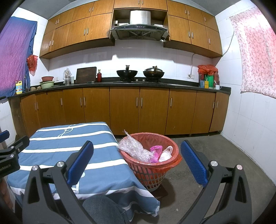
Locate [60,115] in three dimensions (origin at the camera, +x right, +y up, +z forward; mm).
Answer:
(-1197, -43, 1330)

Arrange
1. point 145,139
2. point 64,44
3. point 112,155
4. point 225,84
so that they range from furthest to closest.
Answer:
point 225,84 → point 64,44 → point 145,139 → point 112,155

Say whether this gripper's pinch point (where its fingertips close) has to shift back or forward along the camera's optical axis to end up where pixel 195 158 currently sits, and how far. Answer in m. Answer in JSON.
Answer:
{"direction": "back", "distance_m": 0.048}

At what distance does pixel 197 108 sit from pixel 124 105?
1.00 metres

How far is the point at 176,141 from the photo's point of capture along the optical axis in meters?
1.37

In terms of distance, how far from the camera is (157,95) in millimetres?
1280

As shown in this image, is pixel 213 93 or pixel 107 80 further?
pixel 107 80

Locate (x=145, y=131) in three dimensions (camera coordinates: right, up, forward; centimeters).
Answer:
(10.9, -25.7, 141.5)

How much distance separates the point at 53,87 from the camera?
1268mm

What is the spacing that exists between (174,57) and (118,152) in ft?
6.05

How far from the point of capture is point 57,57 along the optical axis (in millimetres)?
1582

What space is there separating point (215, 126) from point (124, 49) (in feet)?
6.67

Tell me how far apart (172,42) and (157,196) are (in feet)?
6.01

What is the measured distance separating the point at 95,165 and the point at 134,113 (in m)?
1.04

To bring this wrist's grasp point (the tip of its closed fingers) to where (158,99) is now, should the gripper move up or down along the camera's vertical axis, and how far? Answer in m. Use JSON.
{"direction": "up", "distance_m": 0.193}

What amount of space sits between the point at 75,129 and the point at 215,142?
5.779 ft

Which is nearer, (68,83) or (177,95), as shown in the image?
(177,95)

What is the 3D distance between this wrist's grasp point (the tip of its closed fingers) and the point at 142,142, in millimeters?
486

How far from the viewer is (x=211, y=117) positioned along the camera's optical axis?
1.36 metres

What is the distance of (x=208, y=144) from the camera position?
3.987ft

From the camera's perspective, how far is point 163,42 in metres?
1.57

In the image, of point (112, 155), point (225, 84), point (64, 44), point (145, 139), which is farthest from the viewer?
point (225, 84)

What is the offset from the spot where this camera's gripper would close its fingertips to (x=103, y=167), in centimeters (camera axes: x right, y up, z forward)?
(-11.7, -15.5, 19.0)

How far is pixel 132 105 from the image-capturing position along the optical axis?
1.31 meters

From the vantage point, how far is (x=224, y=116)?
1.35 metres

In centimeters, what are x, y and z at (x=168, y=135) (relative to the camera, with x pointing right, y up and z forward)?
(45.2, -34.2, 148.5)

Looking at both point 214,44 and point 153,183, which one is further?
point 214,44
